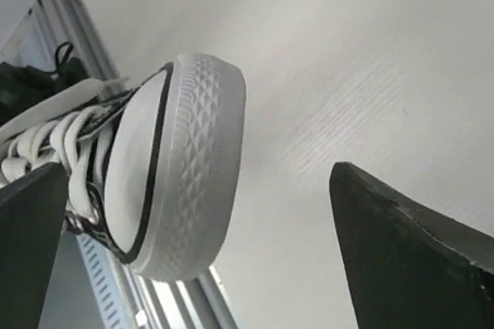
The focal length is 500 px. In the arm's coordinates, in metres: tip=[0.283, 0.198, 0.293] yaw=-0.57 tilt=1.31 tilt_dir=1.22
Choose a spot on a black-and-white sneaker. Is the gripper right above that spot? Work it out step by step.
Black-and-white sneaker: at (150, 155)
Going straight down, the gripper lands at: (450, 241)
Offset right in the picture ≈ -0.027 m
Offset up in the picture ≈ 0.011 m
Picture right, in the arm's axes = (cos(yaw), sin(yaw)) = (cos(-0.57), sin(-0.57)) = (0.842, -0.540)
Picture up, in the arm's axes = (-sin(yaw), cos(yaw)) = (0.540, 0.842)
Move = offset right × picture right + offset up × picture up = -0.027 × (0.842, -0.540) + 0.011 × (0.540, 0.842) = (-0.017, 0.024) m
Target = tip + move = (0.283, 0.198) + (-0.017, 0.024) = (0.266, 0.222) m
Distance to move = √((-0.017)² + 0.024²) = 0.029 m
Lined up (within 0.02 m)? 0.029 ≥ 0.02, so no
